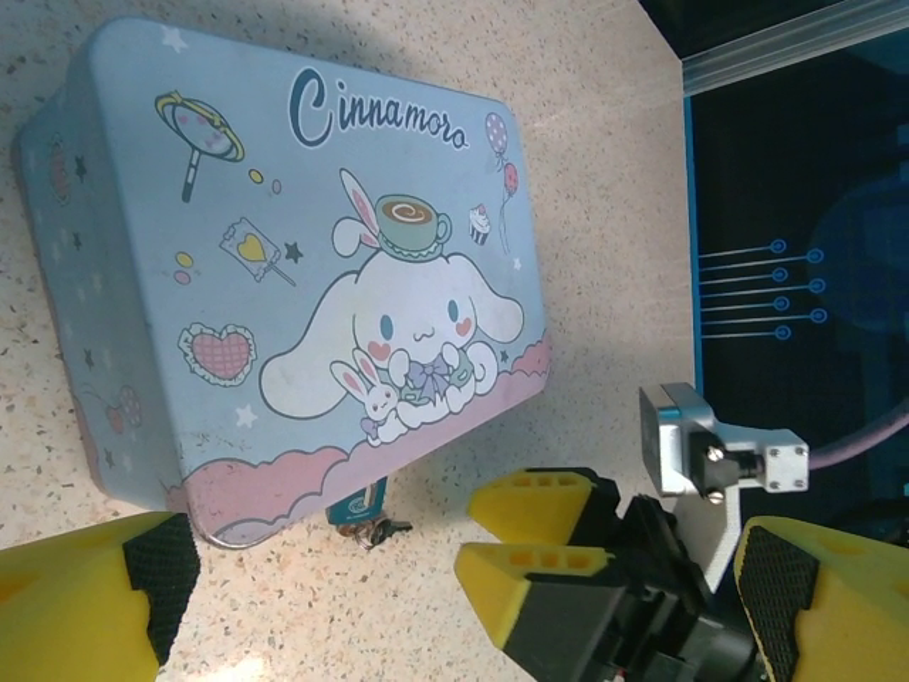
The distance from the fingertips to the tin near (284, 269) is 0.092 metres.
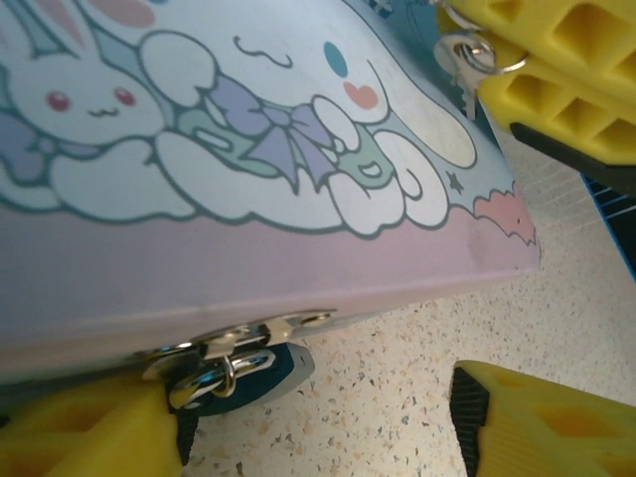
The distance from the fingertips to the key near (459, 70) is 0.081 metres.
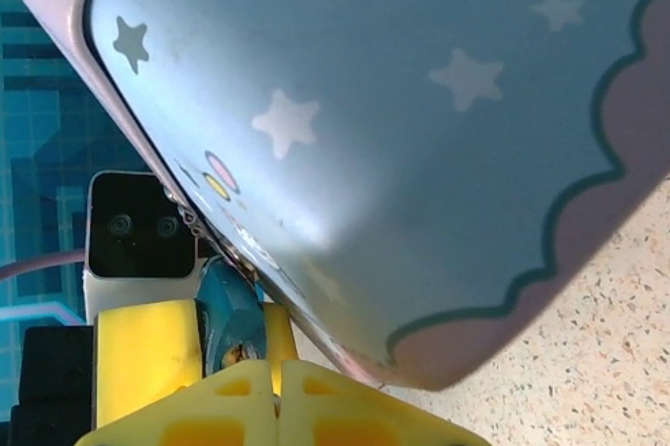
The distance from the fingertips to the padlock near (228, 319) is 0.020 metres.
